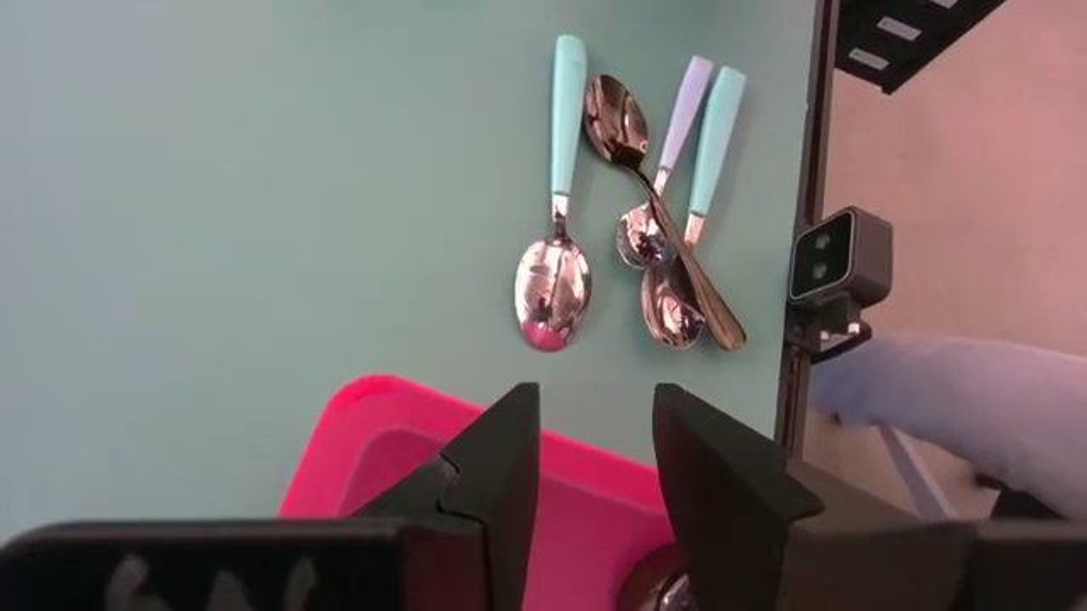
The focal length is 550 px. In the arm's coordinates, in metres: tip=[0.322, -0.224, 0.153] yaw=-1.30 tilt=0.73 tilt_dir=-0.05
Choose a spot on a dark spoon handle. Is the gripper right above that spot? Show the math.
Dark spoon handle: at (726, 330)
Where the gripper would land: (480, 460)
Error right in the image ≈ 0.123 m
Error up in the image ≈ 0.065 m
Image right, in the arm's axes = (cos(yaw), sin(yaw)) = (cos(-1.30), sin(-1.30)) = (0.267, -0.964)
Image up, in the arm's axes = (-sin(yaw), cos(yaw)) = (0.964, 0.267)
Move = error right · image right + error up · image up = 0.123 · (0.267, -0.964) + 0.065 · (0.964, 0.267) = (0.096, -0.101) m
Goal = tip + move = (0.322, -0.224) + (0.096, -0.101) = (0.418, -0.325) m
Distance to move = √(0.096² + (-0.101)²) = 0.139 m
Lined up (within 0.02 m)? 0.139 ≥ 0.02, so no
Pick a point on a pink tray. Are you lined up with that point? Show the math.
Pink tray: at (386, 423)
Where the gripper would land: (480, 460)
Error right in the image ≈ -0.043 m
Error up in the image ≈ 0.015 m
Image right, in the arm's axes = (cos(yaw), sin(yaw)) = (cos(-1.30), sin(-1.30)) = (0.267, -0.964)
Image up, in the arm's axes = (-sin(yaw), cos(yaw)) = (0.964, 0.267)
Move = error right · image right + error up · image up = -0.043 · (0.267, -0.964) + 0.015 · (0.964, 0.267) = (0.003, 0.045) m
Goal = tip + move = (0.322, -0.224) + (0.003, 0.045) = (0.325, -0.179) m
Distance to move = √(0.003² + 0.045²) = 0.045 m
Lined up (within 0.02 m)? 0.045 ≥ 0.02, so no
